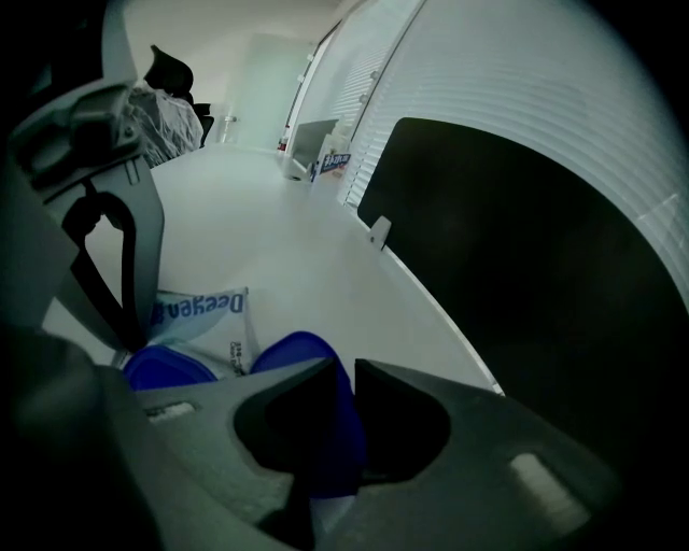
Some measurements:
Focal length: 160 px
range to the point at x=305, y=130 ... 73.7 cm
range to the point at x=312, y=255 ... 21.7 cm
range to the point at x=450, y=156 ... 17.4 cm
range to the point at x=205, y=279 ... 12.8 cm
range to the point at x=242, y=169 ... 44.5 cm
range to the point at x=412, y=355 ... 15.2 cm
